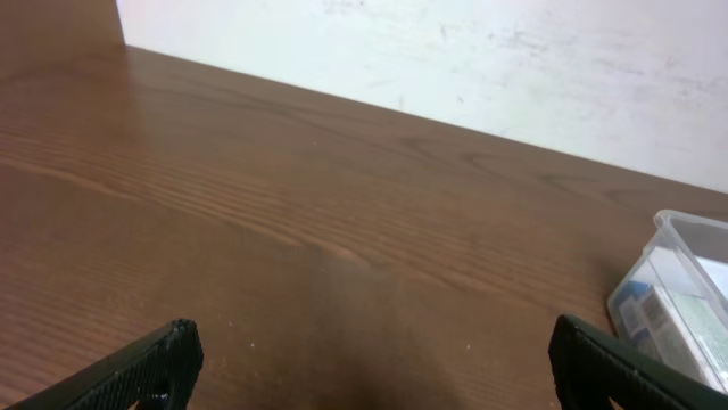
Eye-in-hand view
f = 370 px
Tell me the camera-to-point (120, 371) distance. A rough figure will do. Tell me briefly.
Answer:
About 65 millimetres from the camera.
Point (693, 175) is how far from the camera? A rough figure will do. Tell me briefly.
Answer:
572 millimetres.
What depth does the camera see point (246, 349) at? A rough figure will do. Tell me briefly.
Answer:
Depth: 253 millimetres.
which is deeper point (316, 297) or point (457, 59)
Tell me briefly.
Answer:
Point (457, 59) sits farther back.
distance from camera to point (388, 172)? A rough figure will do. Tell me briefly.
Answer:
Looks like 457 millimetres.
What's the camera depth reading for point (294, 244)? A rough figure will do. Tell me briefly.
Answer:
Somewhere near 338 millimetres.
